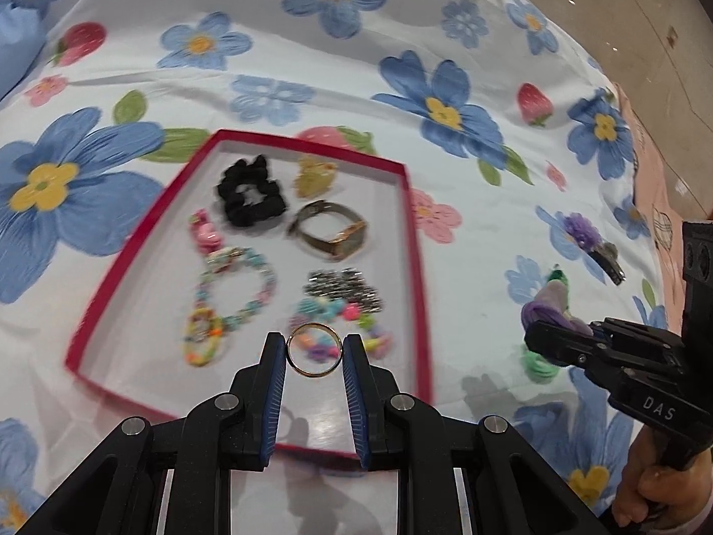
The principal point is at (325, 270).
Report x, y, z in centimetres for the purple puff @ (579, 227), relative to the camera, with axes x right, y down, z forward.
(44.9, -6.3, 38.1)
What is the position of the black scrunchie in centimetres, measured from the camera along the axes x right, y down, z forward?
(-5.8, -4.0, 24.9)
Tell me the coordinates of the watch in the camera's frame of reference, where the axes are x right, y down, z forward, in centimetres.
(2.8, -1.9, 24.3)
